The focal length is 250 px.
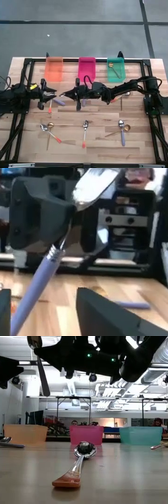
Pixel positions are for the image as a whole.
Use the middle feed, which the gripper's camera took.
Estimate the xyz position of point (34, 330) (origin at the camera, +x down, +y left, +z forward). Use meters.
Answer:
(0.145, 0.089, 0.442)

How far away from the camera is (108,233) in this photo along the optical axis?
0.804 ft

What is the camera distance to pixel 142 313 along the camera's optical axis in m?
0.58

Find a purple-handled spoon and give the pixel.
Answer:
(38, 282)

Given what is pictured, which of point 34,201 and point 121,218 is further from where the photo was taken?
point 121,218

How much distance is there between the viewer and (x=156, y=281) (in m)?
0.80

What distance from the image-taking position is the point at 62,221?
0.15 m

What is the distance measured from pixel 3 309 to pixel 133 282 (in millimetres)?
709

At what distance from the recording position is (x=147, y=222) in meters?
0.25

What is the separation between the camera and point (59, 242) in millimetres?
167

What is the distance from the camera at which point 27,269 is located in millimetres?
732

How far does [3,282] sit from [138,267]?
0.43 metres

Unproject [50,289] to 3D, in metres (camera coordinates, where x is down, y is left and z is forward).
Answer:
(0.095, 0.086, 0.630)

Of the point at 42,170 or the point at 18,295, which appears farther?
the point at 18,295

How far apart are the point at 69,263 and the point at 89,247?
567 mm

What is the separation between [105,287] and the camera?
0.69 meters

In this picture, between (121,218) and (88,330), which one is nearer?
(88,330)

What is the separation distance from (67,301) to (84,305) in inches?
19.35
